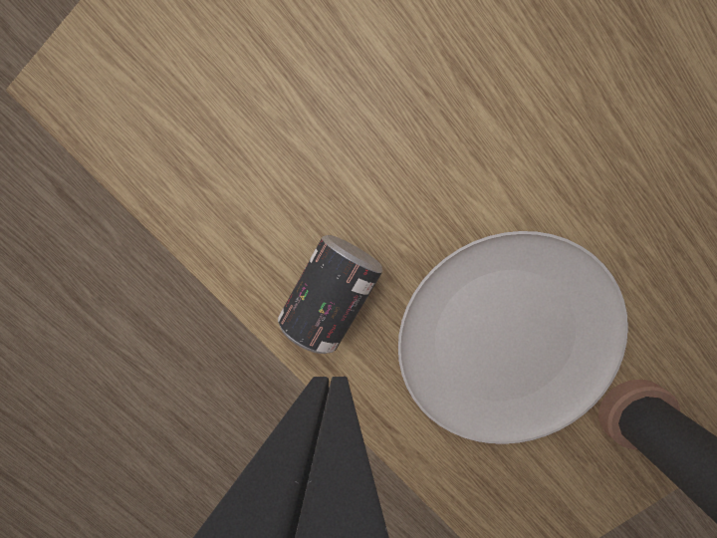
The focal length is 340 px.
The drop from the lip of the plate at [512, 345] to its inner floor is 20 mm.
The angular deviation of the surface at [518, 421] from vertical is 70 degrees.
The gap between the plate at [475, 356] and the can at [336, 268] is 48 mm.
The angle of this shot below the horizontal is 77 degrees.
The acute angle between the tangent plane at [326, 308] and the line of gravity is 88 degrees.
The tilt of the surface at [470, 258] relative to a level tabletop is 20 degrees.
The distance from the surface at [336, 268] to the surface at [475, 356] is 223 mm.
